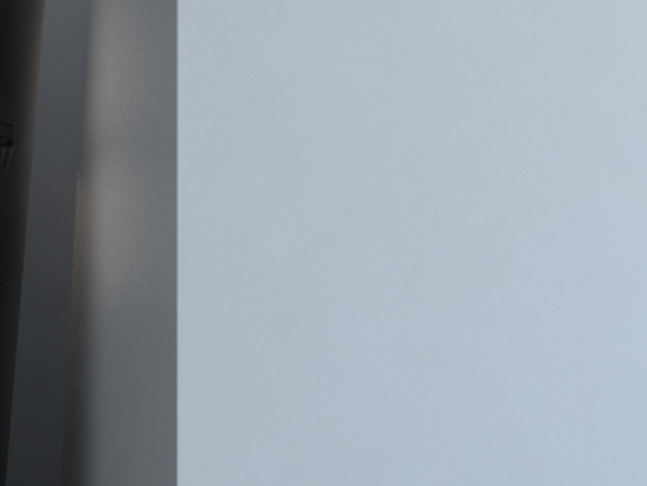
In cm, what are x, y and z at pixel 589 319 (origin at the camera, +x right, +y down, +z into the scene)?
(20, 6, 102)

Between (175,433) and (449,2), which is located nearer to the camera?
(175,433)

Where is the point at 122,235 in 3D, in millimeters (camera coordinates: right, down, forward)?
(-177, -6, 1262)

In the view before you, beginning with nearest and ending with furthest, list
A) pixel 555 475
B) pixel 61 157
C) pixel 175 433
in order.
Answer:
pixel 175 433
pixel 555 475
pixel 61 157

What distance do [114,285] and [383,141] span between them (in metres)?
0.42

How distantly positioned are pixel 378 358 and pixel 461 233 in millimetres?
111

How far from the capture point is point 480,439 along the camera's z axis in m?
0.99

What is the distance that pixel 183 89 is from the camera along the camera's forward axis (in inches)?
37.6

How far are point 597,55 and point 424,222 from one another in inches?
7.7

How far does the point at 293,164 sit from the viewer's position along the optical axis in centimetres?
97

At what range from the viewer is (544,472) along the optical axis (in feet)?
3.27

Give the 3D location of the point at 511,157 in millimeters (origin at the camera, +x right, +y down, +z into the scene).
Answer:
(140, -64, 1016)

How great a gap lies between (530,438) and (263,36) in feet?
1.13

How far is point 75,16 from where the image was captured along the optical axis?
1655 millimetres

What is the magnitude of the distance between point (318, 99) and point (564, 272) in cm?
22

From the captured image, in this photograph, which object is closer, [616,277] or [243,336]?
[243,336]

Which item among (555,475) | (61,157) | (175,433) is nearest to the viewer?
(175,433)

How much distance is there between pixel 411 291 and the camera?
984mm

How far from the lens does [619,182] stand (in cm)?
104

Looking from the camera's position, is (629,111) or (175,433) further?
(629,111)

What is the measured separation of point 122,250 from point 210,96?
1.10ft

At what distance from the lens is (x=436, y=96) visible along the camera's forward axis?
101cm

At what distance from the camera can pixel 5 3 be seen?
81.3 inches
